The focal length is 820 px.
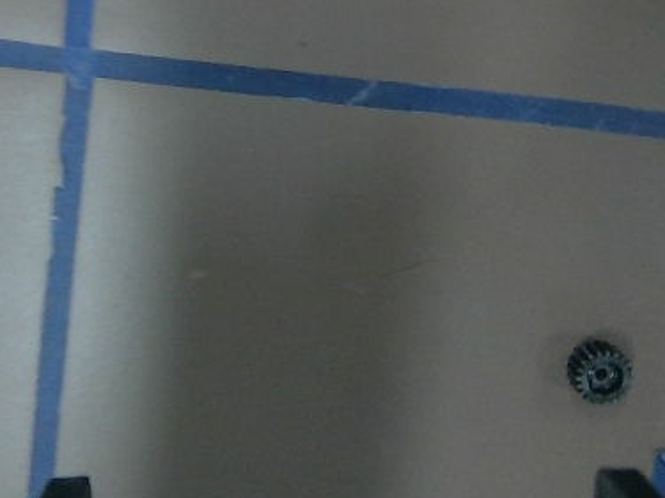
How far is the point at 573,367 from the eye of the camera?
0.322 meters

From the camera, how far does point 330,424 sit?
0.326m

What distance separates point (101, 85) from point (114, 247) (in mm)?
60

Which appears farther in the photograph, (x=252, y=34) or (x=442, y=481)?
(x=442, y=481)

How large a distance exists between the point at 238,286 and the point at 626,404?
0.156 meters

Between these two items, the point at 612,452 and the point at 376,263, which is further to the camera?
the point at 612,452

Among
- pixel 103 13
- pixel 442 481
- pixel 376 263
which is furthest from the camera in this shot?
pixel 442 481

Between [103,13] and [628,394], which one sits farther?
[628,394]

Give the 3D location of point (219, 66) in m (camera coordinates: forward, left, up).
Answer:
(0.290, 0.041, 0.066)

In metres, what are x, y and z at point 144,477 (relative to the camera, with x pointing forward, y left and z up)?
(0.326, 0.074, -0.090)

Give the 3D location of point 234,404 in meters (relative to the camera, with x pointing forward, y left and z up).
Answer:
(0.321, 0.038, -0.060)

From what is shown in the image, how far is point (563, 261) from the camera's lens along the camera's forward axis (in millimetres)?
315

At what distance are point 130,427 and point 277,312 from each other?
74 mm

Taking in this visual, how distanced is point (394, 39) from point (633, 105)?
0.090 m

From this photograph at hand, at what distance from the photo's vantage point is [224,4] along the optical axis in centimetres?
28.6

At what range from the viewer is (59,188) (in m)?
0.297

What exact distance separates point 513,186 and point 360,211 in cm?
5.7

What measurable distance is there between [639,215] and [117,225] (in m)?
0.193

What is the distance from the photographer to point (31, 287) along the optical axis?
306mm

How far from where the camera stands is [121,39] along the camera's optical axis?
286 millimetres

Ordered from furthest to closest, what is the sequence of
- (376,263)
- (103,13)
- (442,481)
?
1. (442,481)
2. (376,263)
3. (103,13)

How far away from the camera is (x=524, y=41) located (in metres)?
0.295

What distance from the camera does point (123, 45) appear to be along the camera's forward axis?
28.7 cm
